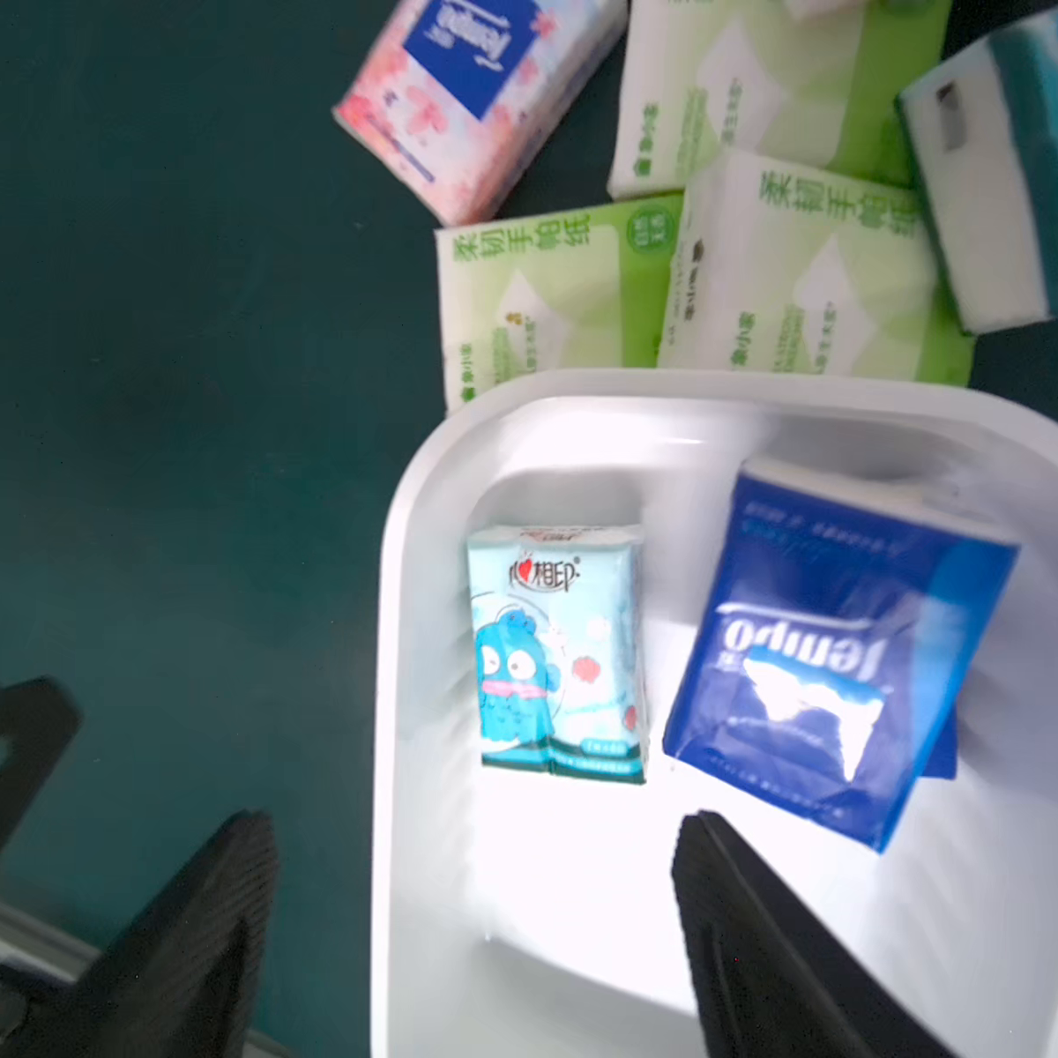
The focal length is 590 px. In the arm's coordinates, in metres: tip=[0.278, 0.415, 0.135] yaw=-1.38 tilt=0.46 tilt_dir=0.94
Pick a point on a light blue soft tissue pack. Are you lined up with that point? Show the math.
Light blue soft tissue pack: pixel (556, 651)
Going straight down, the gripper lands at: (567, 665)
Offset right in the picture ≈ -0.003 m
Offset up in the picture ≈ 0.004 m
Picture right, in the arm's axes = (cos(yaw), sin(yaw)) = (cos(-1.38), sin(-1.38)) = (0.190, -0.982)
Picture up, in the arm's axes = (-sin(yaw), cos(yaw)) = (0.982, 0.190)
Move = offset right * picture right + offset up * picture up = -0.003 * (0.190, -0.982) + 0.004 * (0.982, 0.190) = (0.003, 0.004) m
New position = tip + move = (0.278, 0.415) + (0.003, 0.004) = (0.281, 0.419) m
Length of the move = sqrt(0.003^2 + 0.004^2) = 0.005 m
Lined up (within 0.02 m)? 0.005 < 0.02, so yes
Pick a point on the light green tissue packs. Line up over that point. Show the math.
Light green tissue packs: pixel (530, 294)
Going straight down, the gripper lands at: (567, 665)
Offset right in the picture ≈ -0.015 m
Offset up in the picture ≈ 0.101 m
Picture right, in the arm's axes = (cos(yaw), sin(yaw)) = (cos(-1.38), sin(-1.38)) = (0.190, -0.982)
Picture up, in the arm's axes = (-sin(yaw), cos(yaw)) = (0.982, 0.190)
Move = offset right * picture right + offset up * picture up = -0.015 * (0.190, -0.982) + 0.101 * (0.982, 0.190) = (0.096, 0.034) m
New position = tip + move = (0.278, 0.415) + (0.096, 0.034) = (0.374, 0.449) m
Length of the move = sqrt(0.096^2 + 0.034^2) = 0.102 m
Lined up before moving (within 0.02 m)? 0.102 >= 0.02, so no
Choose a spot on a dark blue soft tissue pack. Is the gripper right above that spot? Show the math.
Dark blue soft tissue pack: pixel (823, 659)
Going straight down, the gripper lands at: (567, 665)
Offset right in the picture ≈ 0.060 m
Offset up in the picture ≈ 0.016 m
Picture right, in the arm's axes = (cos(yaw), sin(yaw)) = (cos(-1.38), sin(-1.38)) = (0.190, -0.982)
Picture up, in the arm's axes = (-sin(yaw), cos(yaw)) = (0.982, 0.190)
Move = offset right * picture right + offset up * picture up = 0.060 * (0.190, -0.982) + 0.016 * (0.982, 0.190) = (0.027, -0.056) m
New position = tip + move = (0.278, 0.415) + (0.027, -0.056) = (0.305, 0.359) m
Length of the move = sqrt(0.027^2 + (-0.056)^2) = 0.062 m
Lined up (within 0.02 m)? 0.062 >= 0.02, so no
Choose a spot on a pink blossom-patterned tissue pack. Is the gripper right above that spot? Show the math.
Pink blossom-patterned tissue pack: pixel (465, 92)
Going straight down, the gripper lands at: (567, 665)
Offset right in the picture ≈ -0.034 m
Offset up in the picture ≈ 0.152 m
Picture right, in the arm's axes = (cos(yaw), sin(yaw)) = (cos(-1.38), sin(-1.38)) = (0.190, -0.982)
Picture up, in the arm's axes = (-sin(yaw), cos(yaw)) = (0.982, 0.190)
Move = offset right * picture right + offset up * picture up = -0.034 * (0.190, -0.982) + 0.152 * (0.982, 0.190) = (0.143, 0.062) m
New position = tip + move = (0.278, 0.415) + (0.143, 0.062) = (0.421, 0.477) m
Length of the move = sqrt(0.143^2 + 0.062^2) = 0.156 m
Lined up (within 0.02 m)? 0.156 >= 0.02, so no
